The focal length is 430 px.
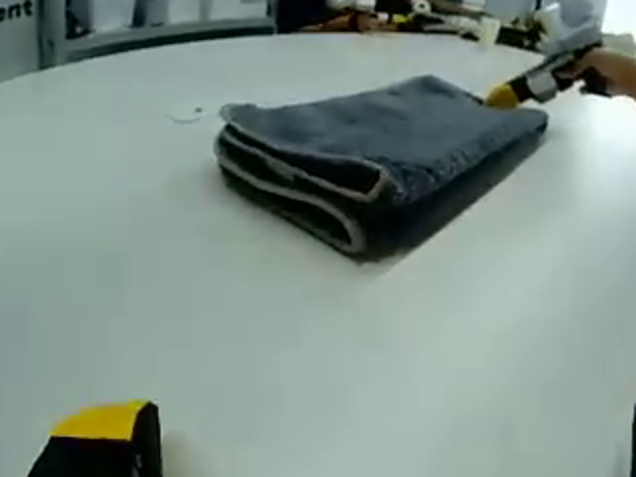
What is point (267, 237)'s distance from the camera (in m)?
0.245

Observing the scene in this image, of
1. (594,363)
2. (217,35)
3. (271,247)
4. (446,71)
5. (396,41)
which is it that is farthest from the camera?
(217,35)

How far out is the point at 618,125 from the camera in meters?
0.584

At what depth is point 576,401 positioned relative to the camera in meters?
0.143

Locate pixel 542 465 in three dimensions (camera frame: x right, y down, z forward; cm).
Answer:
(7.6, 8.4, 12.1)

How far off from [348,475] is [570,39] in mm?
409

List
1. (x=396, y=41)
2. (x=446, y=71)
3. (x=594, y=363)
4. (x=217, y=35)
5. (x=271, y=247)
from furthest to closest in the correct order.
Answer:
1. (x=217, y=35)
2. (x=396, y=41)
3. (x=446, y=71)
4. (x=271, y=247)
5. (x=594, y=363)

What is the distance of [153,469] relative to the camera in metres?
0.094

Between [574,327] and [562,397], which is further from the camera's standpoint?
[574,327]

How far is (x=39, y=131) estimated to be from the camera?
1.321 ft

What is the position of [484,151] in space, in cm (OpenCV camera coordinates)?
(12.6, -6.7, 30.3)

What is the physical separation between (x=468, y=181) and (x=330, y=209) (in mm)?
149

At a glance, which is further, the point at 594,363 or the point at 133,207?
the point at 133,207

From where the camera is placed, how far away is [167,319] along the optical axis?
7.22 inches

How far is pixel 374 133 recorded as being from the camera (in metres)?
0.307

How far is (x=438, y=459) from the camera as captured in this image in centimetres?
12.8

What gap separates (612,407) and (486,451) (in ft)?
0.212

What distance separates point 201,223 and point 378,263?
110mm

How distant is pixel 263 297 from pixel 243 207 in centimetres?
9.0

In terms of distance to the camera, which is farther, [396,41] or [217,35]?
[217,35]

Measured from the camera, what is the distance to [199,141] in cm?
37.2

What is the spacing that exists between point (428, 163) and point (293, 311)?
0.409 ft

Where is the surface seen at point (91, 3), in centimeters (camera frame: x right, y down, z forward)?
(-118.2, -111.9, 165.6)
